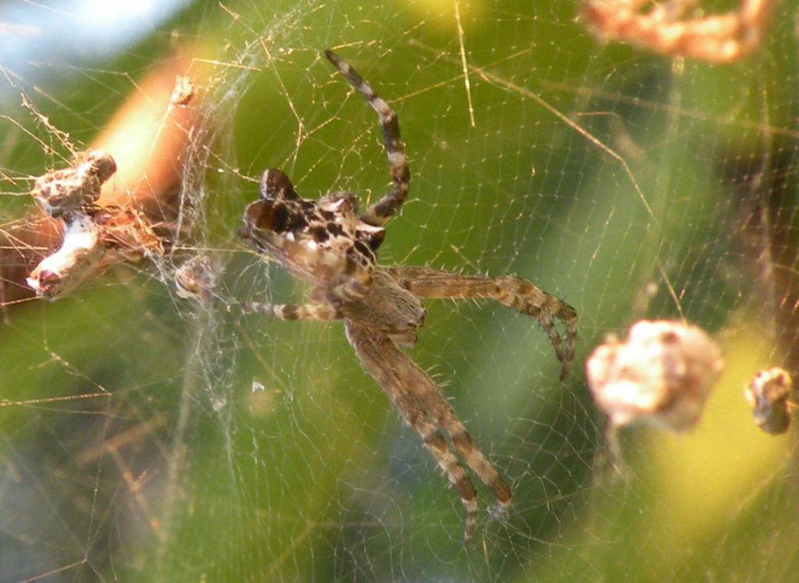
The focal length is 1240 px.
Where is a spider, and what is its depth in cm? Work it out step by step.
Position in the image: (390, 298)
Endpoints: (278, 170), (509, 503)
Apparent span = √((509 − 278)² + (503 − 170)²) = 405 px
True span ≈ 1.9 cm
Distance from the camera = focal length × true span / apparent span = 1240 × 1.9 / 405 = 5.8 cm
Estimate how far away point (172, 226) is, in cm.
6.2
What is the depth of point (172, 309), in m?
0.068
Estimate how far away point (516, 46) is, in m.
0.060
